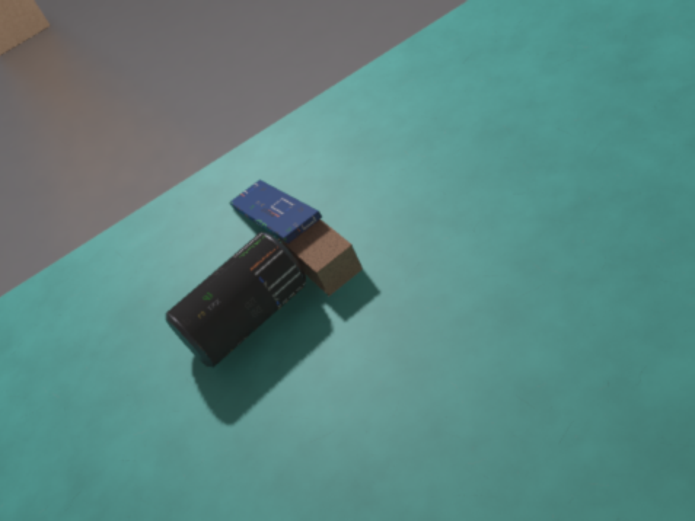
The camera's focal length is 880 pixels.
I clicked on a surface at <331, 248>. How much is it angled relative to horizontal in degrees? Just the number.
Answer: 1
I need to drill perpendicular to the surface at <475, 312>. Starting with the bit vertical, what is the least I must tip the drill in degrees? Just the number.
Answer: 0
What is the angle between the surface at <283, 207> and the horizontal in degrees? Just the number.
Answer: 17
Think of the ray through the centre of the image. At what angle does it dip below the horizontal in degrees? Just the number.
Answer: 45
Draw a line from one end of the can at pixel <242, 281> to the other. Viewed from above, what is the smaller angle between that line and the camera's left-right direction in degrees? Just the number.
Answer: 41
